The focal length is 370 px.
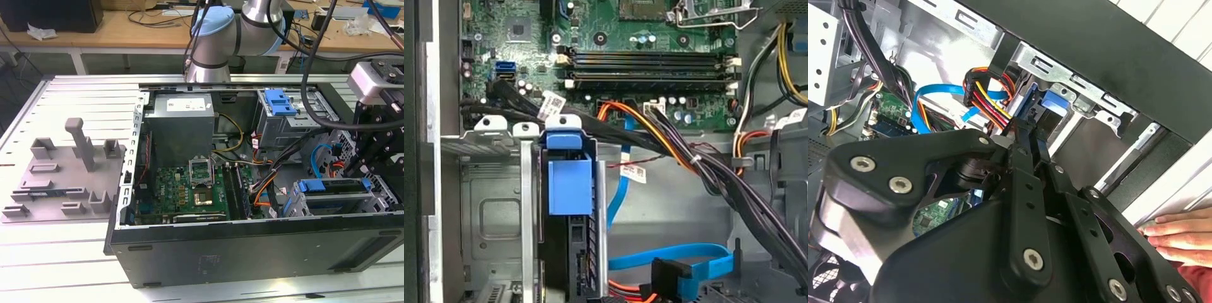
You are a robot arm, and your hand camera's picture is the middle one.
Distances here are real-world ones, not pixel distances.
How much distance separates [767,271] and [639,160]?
137mm

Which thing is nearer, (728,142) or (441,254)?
(441,254)

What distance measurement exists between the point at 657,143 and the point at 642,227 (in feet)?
0.326

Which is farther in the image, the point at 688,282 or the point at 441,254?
the point at 688,282

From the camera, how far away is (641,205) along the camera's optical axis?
0.346 meters

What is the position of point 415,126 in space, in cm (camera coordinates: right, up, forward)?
(-8.1, 1.1, 14.9)

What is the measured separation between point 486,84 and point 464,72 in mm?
32

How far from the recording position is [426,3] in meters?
0.158

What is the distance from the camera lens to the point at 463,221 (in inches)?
12.14

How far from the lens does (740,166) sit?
0.318 metres

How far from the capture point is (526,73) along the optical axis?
1.029ft

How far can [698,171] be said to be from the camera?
0.275m

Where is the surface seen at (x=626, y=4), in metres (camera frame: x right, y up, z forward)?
(0.017, 0.130, 0.334)

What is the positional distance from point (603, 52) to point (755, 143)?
149 millimetres

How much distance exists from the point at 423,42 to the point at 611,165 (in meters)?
0.171

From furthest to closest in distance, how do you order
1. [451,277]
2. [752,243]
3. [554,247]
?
[752,243], [451,277], [554,247]

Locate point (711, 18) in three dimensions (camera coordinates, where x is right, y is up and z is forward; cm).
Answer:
(9.4, 12.0, 34.6)

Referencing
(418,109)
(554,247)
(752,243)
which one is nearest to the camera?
(418,109)

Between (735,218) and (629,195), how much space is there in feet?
0.314

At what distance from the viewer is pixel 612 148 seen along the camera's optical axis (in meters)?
0.299

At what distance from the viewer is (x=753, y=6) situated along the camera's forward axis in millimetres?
330

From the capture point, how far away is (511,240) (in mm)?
315

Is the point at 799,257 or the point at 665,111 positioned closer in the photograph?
the point at 799,257
